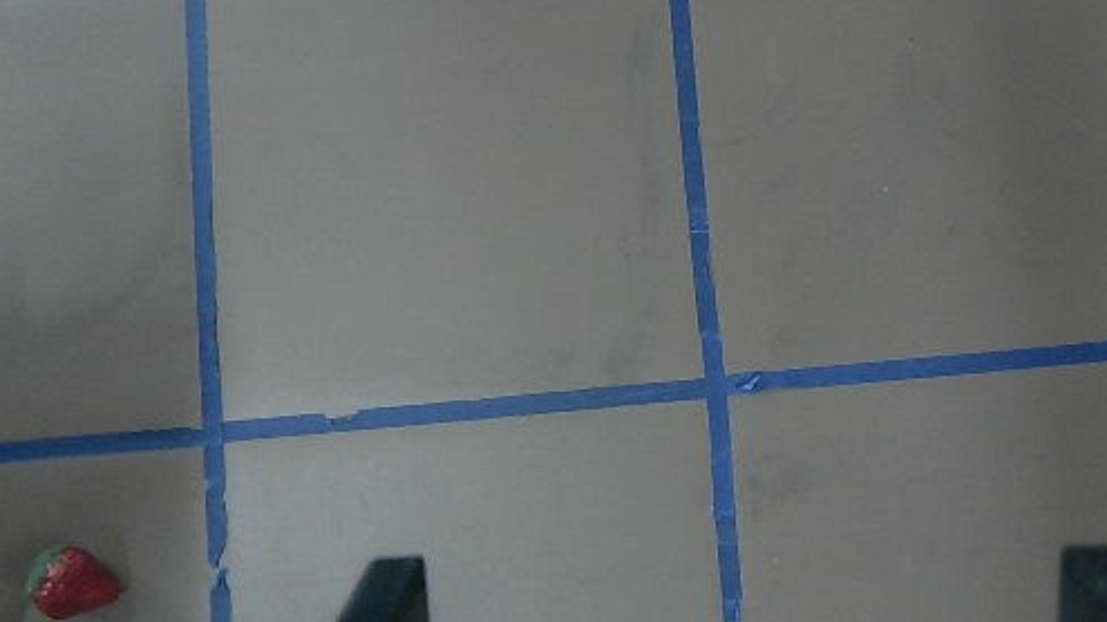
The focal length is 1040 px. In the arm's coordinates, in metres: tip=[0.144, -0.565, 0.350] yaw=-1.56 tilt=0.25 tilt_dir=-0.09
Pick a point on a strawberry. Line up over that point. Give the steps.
Strawberry: at (70, 585)
Going straight down, the gripper lands at: (677, 426)
Error right in the picture ≈ -0.280 m
Error up in the picture ≈ -0.065 m
Picture right, in the arm's axes = (cos(yaw), sin(yaw)) = (cos(-1.56), sin(-1.56)) = (0.011, -1.000)
Picture up, in the arm's axes = (-sin(yaw), cos(yaw)) = (1.000, 0.011)
Move = error right · picture right + error up · picture up = -0.280 · (0.011, -1.000) + (-0.065) · (1.000, 0.011) = (-0.068, 0.279) m
New position = tip + move = (0.144, -0.565) + (-0.068, 0.279) = (0.076, -0.286) m
Distance to move = √((-0.068)² + 0.279²) = 0.287 m
Lined up before moving (within 0.02 m)? 0.287 ≥ 0.02, so no
